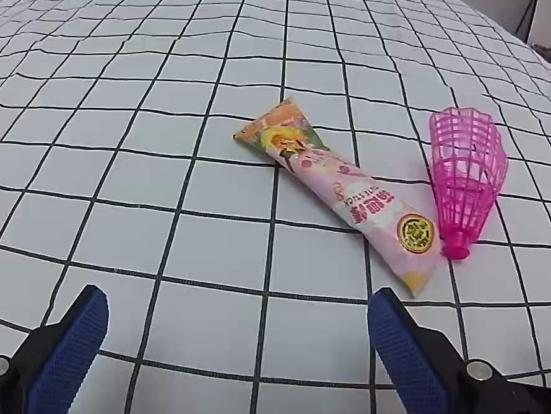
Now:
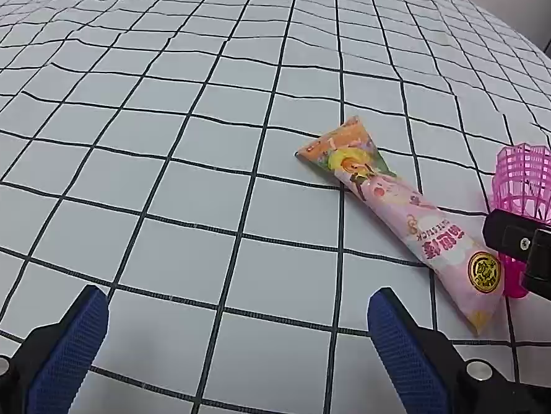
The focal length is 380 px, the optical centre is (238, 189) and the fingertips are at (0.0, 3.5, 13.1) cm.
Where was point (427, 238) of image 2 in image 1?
[353, 203]
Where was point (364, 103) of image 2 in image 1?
[305, 86]
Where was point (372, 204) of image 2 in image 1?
[300, 175]
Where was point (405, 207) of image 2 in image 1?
[332, 176]
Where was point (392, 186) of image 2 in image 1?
[322, 158]
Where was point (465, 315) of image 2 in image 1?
[398, 276]
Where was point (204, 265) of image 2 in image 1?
[146, 240]
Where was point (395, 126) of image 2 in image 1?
[334, 105]
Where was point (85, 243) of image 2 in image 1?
[43, 228]
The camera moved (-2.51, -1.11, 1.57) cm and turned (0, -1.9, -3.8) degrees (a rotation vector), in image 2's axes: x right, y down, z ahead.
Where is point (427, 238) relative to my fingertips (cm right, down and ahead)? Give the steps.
Match in image 1: (353, 203)
Lens distortion: too large to triangulate
Depth ≈ 15.1 cm
Right of the camera ≈ 8.2 cm
Down from the camera ≈ 2.2 cm
From the fingertips = (right, down, depth) - fingertips = (8.2, 2.2, 15.1) - (0.0, 3.5, 13.1) = (8.2, -1.3, 2.0) cm
Between the fingers? no
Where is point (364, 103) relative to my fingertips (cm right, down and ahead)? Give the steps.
Match in image 1: (305, 86)
Lens distortion: too large to triangulate
Depth ≈ 24.7 cm
Right of the camera ≈ 8.7 cm
Down from the camera ≈ -5.9 cm
From the fingertips = (right, down, depth) - fingertips = (8.7, -5.9, 24.7) - (0.0, 3.5, 13.1) = (8.7, -9.4, 11.6) cm
Between the fingers? no
